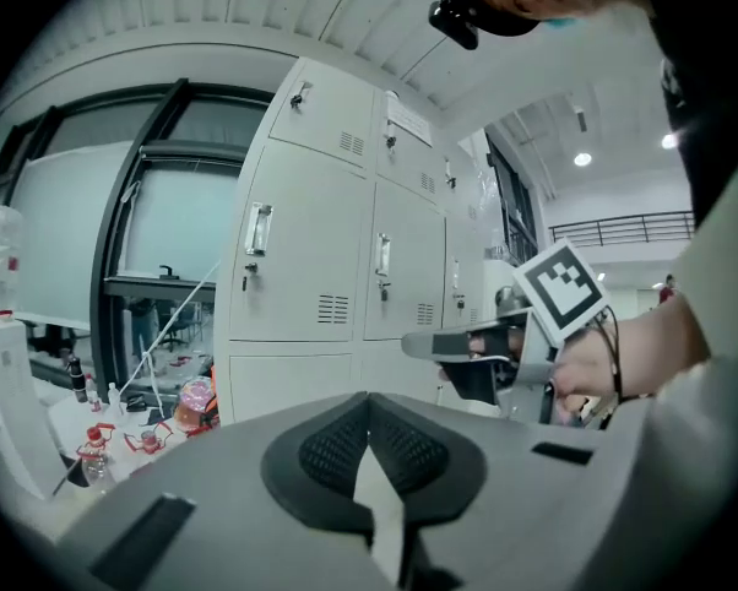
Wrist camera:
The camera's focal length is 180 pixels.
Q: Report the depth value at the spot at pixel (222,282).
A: 0.289 m.
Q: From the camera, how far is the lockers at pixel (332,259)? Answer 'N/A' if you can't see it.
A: 0.402 m.
